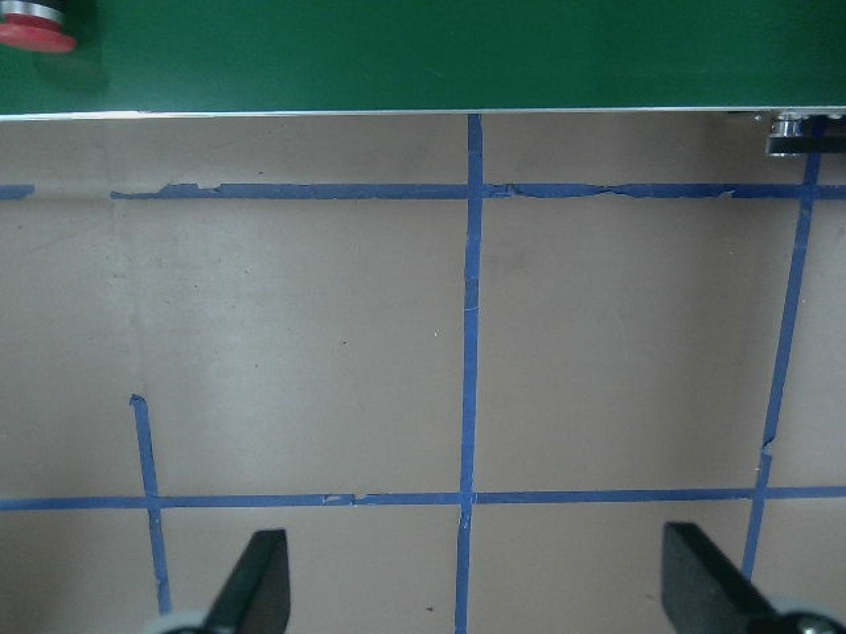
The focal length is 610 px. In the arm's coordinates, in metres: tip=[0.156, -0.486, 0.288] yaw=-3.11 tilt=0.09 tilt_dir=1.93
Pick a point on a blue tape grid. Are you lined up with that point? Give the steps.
Blue tape grid: at (477, 190)
Spot straight below the gripper: (431, 319)
Error right in the picture ≈ 0.034 m
Error up in the picture ≈ 0.091 m
Picture right, in the arm's axes = (cos(yaw), sin(yaw)) = (cos(-3.11), sin(-3.11)) = (-1.000, -0.032)
Picture up, in the arm's axes = (-sin(yaw), cos(yaw)) = (0.032, -1.000)
Move = error right * picture right + error up * picture up = 0.034 * (-1.000, -0.032) + 0.091 * (0.032, -1.000) = (-0.031, -0.092) m
Goal = tip + move = (0.156, -0.486) + (-0.031, -0.092) = (0.125, -0.578) m
Length of the move = sqrt((-0.031)^2 + (-0.092)^2) = 0.097 m
Lined up (within 0.02 m)? 0.097 >= 0.02, so no
